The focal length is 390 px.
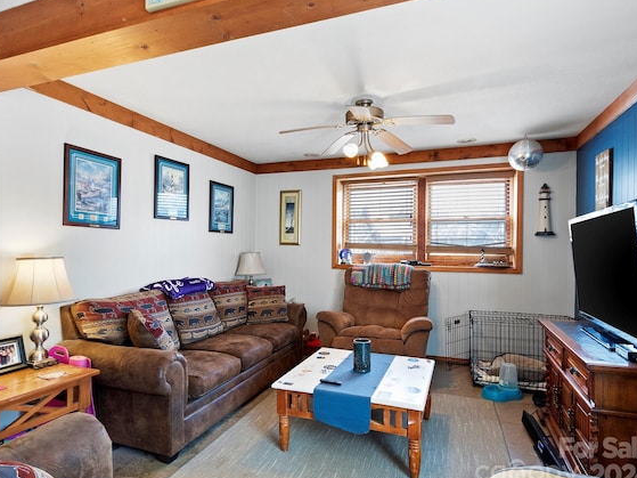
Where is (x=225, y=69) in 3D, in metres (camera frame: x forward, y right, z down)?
(2.47, -0.60, -1.09)

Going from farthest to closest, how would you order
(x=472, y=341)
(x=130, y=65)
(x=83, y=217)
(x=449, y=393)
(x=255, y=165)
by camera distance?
(x=255, y=165) > (x=472, y=341) > (x=449, y=393) > (x=83, y=217) > (x=130, y=65)

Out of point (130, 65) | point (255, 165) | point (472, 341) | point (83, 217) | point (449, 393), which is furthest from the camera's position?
point (255, 165)

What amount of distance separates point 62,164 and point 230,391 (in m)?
2.09

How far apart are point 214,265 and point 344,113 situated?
237cm

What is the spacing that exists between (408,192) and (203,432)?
11.4 ft

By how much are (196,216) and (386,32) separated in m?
2.92

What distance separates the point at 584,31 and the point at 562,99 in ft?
3.67

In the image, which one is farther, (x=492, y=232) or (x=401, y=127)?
(x=492, y=232)

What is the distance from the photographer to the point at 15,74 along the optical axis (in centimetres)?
203

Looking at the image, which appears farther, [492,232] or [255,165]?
[255,165]

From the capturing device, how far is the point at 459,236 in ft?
15.3

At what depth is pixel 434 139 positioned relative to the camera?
4163 mm

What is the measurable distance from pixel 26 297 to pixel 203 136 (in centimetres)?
239

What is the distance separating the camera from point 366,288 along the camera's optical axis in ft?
14.9

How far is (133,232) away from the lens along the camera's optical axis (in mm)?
3440

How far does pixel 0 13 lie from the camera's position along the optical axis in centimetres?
185

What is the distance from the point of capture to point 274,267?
212 inches

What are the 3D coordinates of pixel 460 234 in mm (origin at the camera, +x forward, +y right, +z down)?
(4665, 1682, -56)

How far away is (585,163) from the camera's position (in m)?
3.80

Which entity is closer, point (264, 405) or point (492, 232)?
point (264, 405)

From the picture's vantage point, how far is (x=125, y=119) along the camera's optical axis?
329cm

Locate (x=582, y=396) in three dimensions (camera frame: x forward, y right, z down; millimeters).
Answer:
(2144, 1416, 842)
